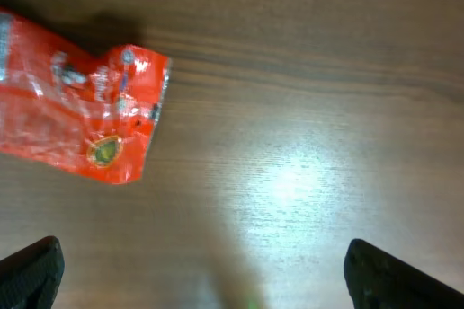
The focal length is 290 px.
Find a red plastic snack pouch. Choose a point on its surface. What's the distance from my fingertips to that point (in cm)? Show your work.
Where the fingertips would meet: pixel (201, 253), depth ≈ 9.5 cm
Red plastic snack pouch: pixel (20, 97), depth ≈ 18.8 cm
Ahead = object depth - fingertip depth = 18.8 - 9.5 = 9.3 cm
Right of the fingertips ≈ -11.8 cm
Down from the fingertips ≈ -6.7 cm
Distance = √(ahead² + right² + down²) = √(9.3² + (-11.8)² + (-6.7)²) = 16.5 cm
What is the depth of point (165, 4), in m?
0.202
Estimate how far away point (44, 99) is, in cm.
19.0
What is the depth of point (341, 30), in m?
0.222
